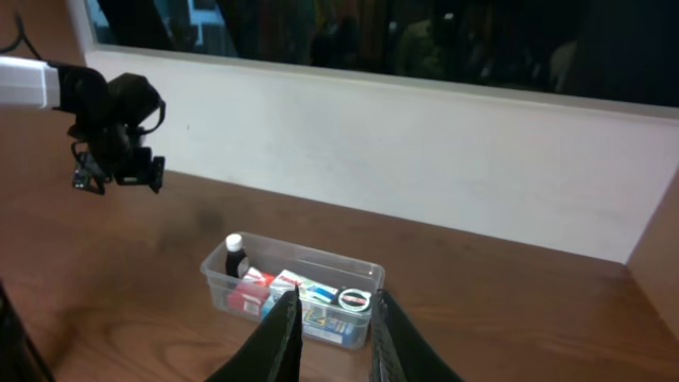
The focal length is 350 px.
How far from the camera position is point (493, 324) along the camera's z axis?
665 millimetres

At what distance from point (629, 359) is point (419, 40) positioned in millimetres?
755

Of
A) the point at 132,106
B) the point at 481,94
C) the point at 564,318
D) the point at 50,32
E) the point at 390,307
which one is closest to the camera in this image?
the point at 390,307

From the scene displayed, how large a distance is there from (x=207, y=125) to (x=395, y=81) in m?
0.569

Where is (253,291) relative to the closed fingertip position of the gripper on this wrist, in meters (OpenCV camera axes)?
(-0.145, 0.142, 0.503)

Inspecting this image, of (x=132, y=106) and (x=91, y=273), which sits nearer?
(x=132, y=106)

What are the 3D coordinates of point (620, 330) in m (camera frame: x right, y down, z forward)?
(0.560, 0.278, 0.673)

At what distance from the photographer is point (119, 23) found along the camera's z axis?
3.318 feet

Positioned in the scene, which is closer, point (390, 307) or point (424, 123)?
point (390, 307)

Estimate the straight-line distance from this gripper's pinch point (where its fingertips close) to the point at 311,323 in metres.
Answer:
0.540

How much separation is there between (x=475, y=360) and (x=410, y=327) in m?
0.627

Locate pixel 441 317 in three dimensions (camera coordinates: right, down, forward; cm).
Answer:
(20.6, 25.0, 66.9)

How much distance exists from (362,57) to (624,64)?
0.553 m

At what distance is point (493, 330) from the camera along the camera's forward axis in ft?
2.131

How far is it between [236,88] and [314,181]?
34.1cm

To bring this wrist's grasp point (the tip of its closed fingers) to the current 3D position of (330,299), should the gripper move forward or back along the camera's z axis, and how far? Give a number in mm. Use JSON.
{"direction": "forward", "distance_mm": 525}

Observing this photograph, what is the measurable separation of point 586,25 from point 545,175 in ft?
1.071

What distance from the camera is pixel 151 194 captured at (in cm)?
98.4

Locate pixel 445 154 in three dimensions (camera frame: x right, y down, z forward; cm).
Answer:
(27.5, -8.9, 87.1)

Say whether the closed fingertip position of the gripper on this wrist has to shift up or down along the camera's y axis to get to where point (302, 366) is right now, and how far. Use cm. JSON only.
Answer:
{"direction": "down", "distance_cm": 25.3}

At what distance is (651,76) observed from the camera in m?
0.698

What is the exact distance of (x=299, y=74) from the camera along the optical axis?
888mm

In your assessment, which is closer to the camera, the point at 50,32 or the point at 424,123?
the point at 424,123

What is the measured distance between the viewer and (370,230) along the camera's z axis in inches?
35.95

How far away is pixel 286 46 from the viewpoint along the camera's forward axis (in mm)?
892

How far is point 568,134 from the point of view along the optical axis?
2.536 ft

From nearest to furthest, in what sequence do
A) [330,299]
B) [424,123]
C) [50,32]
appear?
[330,299] < [424,123] < [50,32]
